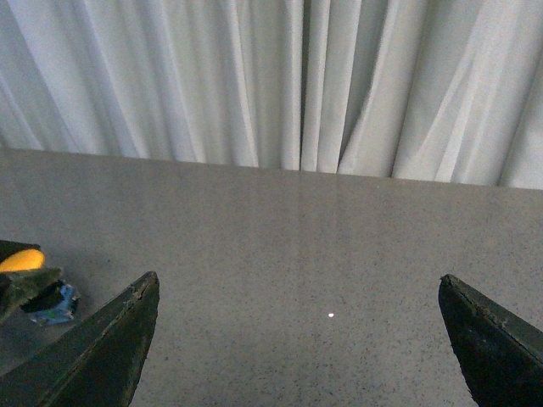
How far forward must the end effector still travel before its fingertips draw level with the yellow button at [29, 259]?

0.172 m

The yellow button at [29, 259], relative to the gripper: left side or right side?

left

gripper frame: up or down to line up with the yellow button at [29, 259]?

down

